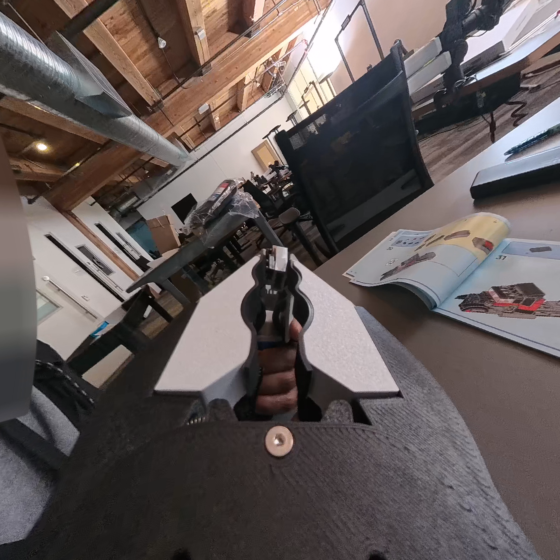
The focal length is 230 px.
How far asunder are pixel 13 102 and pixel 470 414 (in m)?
4.390

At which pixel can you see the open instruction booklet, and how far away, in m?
[454,278], 0.245 m

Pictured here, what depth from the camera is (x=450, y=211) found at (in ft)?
1.231

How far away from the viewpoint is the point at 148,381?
0.065 meters

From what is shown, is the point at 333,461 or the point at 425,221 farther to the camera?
the point at 425,221

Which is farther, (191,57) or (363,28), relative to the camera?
(191,57)

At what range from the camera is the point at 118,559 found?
0.036 metres

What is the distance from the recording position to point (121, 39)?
3162mm

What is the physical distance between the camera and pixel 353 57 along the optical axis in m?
3.964

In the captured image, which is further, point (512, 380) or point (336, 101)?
point (336, 101)

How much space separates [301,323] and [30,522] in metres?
0.292

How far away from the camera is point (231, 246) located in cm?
352.2

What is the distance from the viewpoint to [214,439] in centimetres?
5.0

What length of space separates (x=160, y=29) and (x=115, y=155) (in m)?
2.226

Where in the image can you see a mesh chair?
[357,163]

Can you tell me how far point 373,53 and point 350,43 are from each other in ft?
1.553

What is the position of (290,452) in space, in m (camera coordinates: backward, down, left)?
(-0.050, 0.036, -0.002)

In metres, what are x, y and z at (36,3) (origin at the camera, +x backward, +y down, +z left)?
(-2.152, -2.531, 2.229)

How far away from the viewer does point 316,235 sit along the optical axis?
10.318 feet
